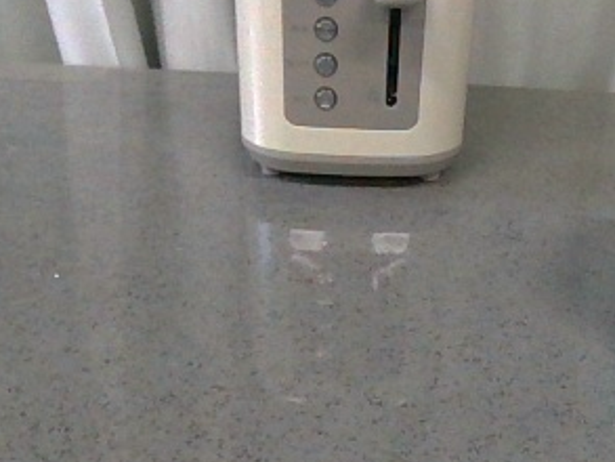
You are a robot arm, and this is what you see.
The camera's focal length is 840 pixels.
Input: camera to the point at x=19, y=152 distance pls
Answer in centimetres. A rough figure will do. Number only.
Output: 63
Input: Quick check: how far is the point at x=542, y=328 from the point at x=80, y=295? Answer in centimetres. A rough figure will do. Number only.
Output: 24
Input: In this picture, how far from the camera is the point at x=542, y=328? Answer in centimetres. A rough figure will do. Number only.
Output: 41
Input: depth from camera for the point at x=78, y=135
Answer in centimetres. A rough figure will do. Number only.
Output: 66
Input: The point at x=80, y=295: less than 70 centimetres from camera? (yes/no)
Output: Yes
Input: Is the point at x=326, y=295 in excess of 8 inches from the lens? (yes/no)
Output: Yes
